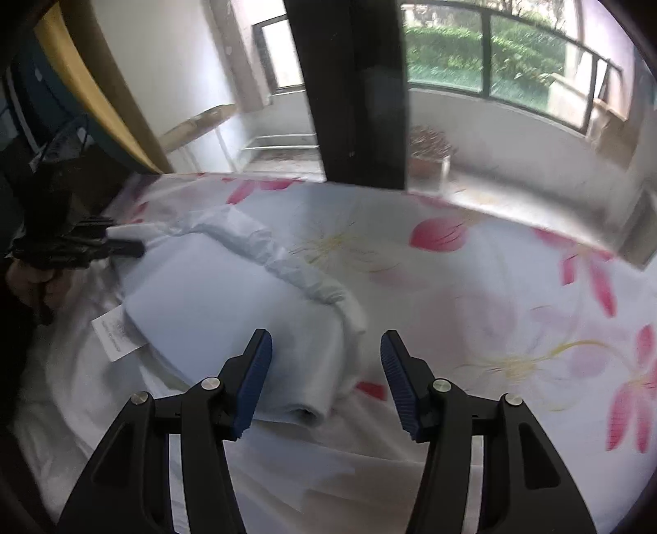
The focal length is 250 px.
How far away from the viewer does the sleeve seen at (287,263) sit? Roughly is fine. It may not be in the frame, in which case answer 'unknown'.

The sleeve seen at (287,263) lies at roughly 6 in from the camera.

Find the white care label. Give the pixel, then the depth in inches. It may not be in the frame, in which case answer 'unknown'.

(115,336), 5 in

